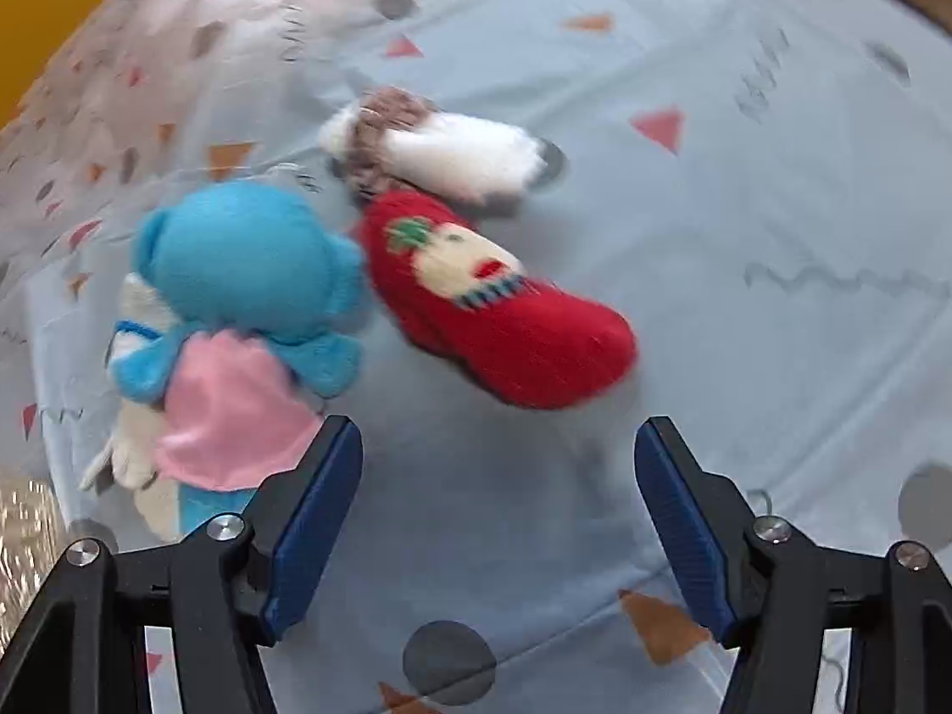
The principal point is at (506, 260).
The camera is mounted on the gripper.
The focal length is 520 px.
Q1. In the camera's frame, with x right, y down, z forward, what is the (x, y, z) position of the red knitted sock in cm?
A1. [1.4, 2.0, 15.5]

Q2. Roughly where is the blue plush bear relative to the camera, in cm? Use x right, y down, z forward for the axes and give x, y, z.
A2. [-8.7, -0.9, 15.9]

